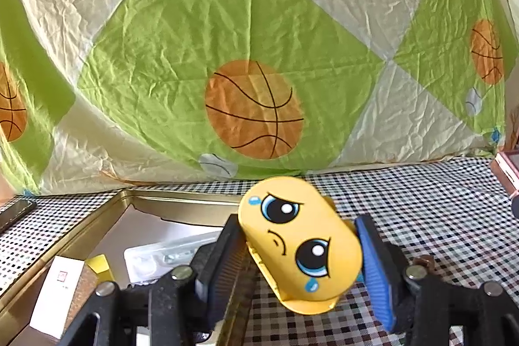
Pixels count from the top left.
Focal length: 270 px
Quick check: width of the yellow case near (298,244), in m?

0.039 m

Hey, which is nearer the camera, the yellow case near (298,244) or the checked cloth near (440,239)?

the yellow case

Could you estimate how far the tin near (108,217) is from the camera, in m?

0.264 m

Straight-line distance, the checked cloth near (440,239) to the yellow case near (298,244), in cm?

25.8 cm

